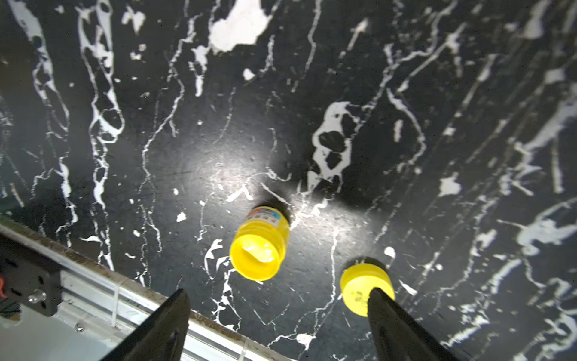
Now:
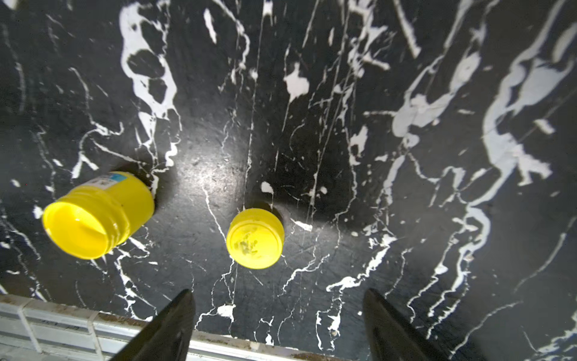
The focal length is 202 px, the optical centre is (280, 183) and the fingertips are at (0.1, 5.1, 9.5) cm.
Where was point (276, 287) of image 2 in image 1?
[360, 332]
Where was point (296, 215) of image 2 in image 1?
[406, 279]
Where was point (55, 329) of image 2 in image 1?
[135, 310]
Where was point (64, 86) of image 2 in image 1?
[258, 137]
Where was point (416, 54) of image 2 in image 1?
[558, 192]
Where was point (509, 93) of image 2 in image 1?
out of view
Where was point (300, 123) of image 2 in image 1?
[440, 213]
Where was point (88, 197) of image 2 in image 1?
[269, 233]
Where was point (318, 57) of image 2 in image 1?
[476, 173]
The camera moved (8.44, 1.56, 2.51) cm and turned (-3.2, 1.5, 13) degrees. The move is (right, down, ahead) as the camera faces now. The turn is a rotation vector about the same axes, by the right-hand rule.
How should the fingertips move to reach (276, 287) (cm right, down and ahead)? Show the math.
In image 1: (360, 332)
Lens distortion: small
Corrected for the turn = (360, 332) rotated by (3.2, -1.5, -13) degrees = (380, 294)
Disparity in x = 380 - 276 = 104 px
Pixels from centre = 380 - 280 = 100 px
Depth = (focal length * move right - pixels from centre * move ahead) / disparity = (202 * 8.44 - 100 * 2.51) / 104 = (1704.88 - 251) / 104 = 1453.88 / 104 = 14.0 cm
Right of the camera ~ -0.3 cm
Down from the camera ~ 6.7 cm
From the fingertips = (right, down, depth) - fingertips = (-0.3, 6.7, 14.0) - (0.1, 5.1, 9.5) = (-0.4, 1.6, 4.5) cm
Between the fingers? no
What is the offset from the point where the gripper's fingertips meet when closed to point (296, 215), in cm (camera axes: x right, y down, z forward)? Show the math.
In image 1: (406, 279)
Lens distortion: small
Corrected for the turn = (406, 279) rotated by (3.2, -1.5, -13) degrees = (413, 235)
Disparity in x = 413 - 296 = 117 px
Pixels from centre = 413 - 280 = 133 px
Depth = (focal length * move right - pixels from centre * move ahead) / disparity = (202 * 8.44 - 133 * 2.51) / 117 = (1704.88 - 333.83) / 117 = 1371.05 / 117 = 11.7 cm
Right of the camera ~ 1.0 cm
Down from the camera ~ 1.7 cm
From the fingertips = (right, down, depth) - fingertips = (1.0, 1.7, 11.7) - (0.1, 5.1, 9.5) = (0.9, -3.4, 2.2) cm
Between the fingers? no
